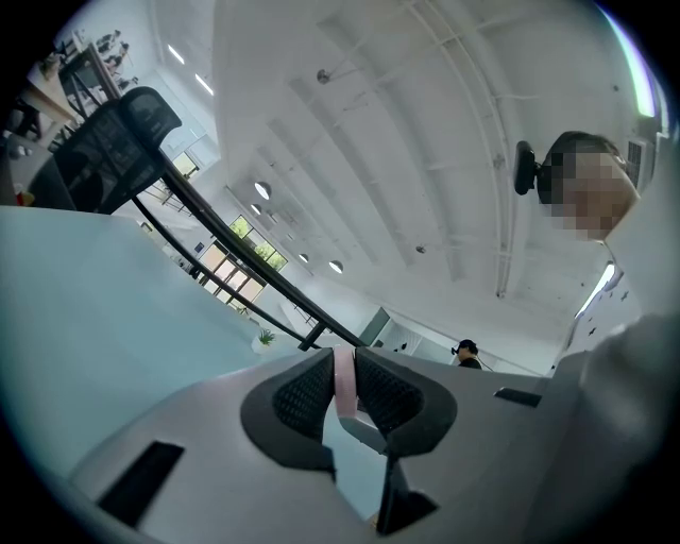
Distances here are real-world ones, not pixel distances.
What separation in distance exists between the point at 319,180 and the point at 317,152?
0.802 metres

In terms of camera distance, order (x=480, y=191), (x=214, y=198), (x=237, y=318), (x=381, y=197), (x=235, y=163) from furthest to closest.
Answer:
(x=214, y=198)
(x=235, y=163)
(x=381, y=197)
(x=480, y=191)
(x=237, y=318)

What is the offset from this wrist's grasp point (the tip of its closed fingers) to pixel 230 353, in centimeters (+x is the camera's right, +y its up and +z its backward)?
(-32.4, -18.8, -26.5)

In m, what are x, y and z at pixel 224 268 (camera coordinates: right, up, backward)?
(-5.180, 0.038, -6.283)

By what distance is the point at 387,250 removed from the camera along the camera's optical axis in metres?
4.692

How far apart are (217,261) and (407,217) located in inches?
295.73

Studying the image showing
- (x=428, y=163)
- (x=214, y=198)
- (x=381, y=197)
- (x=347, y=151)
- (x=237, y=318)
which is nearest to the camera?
(x=237, y=318)

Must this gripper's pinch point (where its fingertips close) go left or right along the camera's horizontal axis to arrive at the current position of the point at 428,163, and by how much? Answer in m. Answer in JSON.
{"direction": "right", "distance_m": 1.375}

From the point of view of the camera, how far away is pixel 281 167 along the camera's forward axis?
4.333 meters

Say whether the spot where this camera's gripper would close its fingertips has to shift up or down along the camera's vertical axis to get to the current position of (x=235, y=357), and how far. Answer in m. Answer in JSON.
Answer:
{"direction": "down", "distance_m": 0.200}

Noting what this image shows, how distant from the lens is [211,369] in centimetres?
26.8

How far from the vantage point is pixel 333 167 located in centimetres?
348.0

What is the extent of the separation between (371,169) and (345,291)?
446.2 cm

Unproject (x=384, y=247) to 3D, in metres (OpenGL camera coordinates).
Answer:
(1.299, 0.662, -4.672)

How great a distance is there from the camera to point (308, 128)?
9.305ft

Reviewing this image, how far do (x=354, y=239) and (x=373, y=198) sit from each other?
6.200 feet

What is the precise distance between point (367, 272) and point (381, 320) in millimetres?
1889

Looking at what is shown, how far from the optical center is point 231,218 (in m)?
5.970

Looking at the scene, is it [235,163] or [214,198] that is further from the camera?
[214,198]

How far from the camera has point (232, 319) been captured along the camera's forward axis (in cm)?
56.1

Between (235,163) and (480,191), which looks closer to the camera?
(480,191)

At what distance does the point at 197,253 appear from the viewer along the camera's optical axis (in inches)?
216.05

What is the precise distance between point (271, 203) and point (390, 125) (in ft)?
17.478

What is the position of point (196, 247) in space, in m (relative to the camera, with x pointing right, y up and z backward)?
(-6.125, 0.939, -5.423)

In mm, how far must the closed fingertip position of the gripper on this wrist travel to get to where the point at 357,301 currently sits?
5717

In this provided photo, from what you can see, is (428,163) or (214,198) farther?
(214,198)

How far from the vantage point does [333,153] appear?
10.216ft
